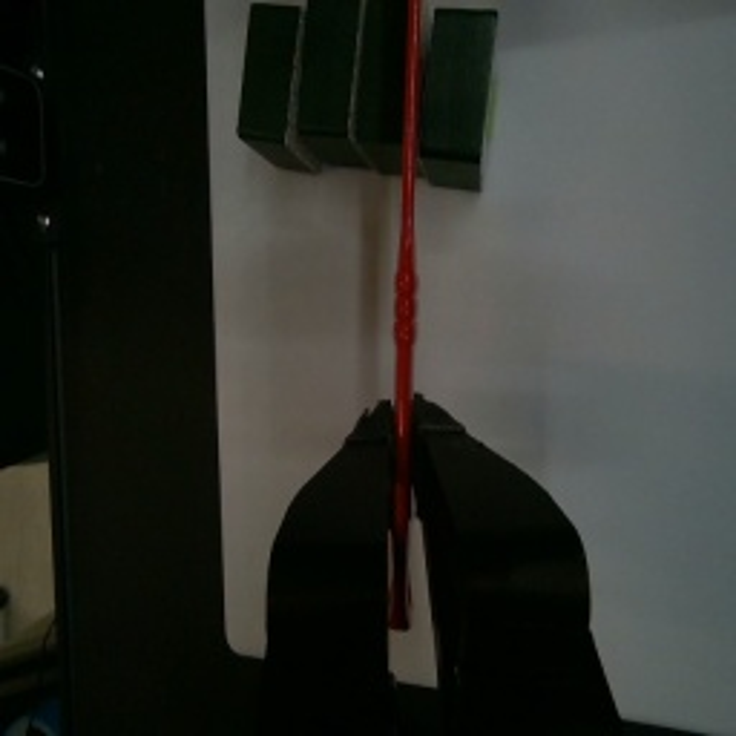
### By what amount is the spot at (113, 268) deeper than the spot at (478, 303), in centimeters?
Roughly 3.9 cm.

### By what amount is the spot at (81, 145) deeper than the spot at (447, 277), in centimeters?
Roughly 3.7 cm.

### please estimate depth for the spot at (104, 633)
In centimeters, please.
Roughly 23.2 cm.

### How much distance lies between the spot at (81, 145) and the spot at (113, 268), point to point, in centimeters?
Roughly 4.8 cm.

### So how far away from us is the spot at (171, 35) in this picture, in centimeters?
Roughly 20.3 cm.

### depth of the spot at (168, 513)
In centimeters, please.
Roughly 21.8 cm.

